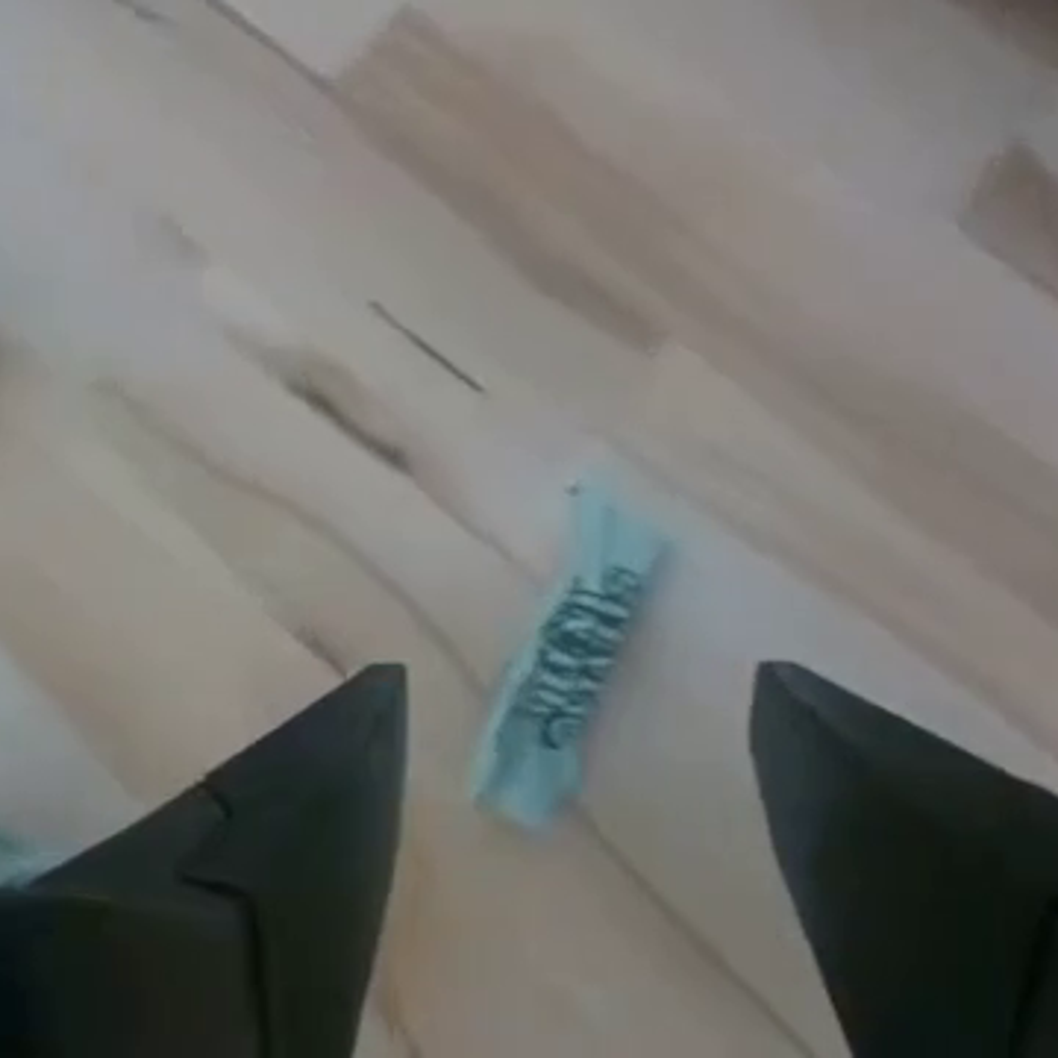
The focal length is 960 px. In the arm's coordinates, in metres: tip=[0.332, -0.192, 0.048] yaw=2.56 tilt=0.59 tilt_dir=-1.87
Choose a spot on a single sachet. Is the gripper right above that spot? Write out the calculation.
Single sachet: pixel (565, 659)
Spot straight below the gripper: (616, 712)
Error right in the picture ≈ -0.008 m
Error up in the picture ≈ 0.009 m
Picture right, in the arm's axes = (cos(yaw), sin(yaw)) = (cos(2.56), sin(2.56)) = (-0.836, 0.549)
Picture up, in the arm's axes = (-sin(yaw), cos(yaw)) = (-0.549, -0.836)
Move = error right × picture right + error up × picture up = -0.008 × (-0.836, 0.549) + 0.009 × (-0.549, -0.836) = (0.002, -0.012) m
New position = tip + move = (0.332, -0.192) + (0.002, -0.012) = (0.334, -0.204) m
Distance to move = √(0.002² + (-0.012)²) = 0.012 m
Lined up (within 0.02 m)? 0.012 < 0.02, so yes
